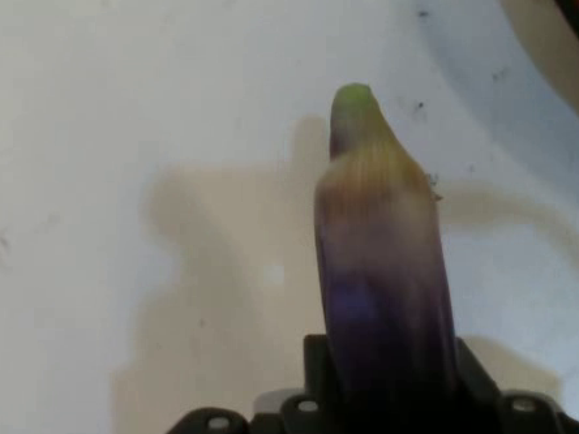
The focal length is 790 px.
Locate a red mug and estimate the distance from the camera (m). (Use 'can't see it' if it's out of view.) can't see it
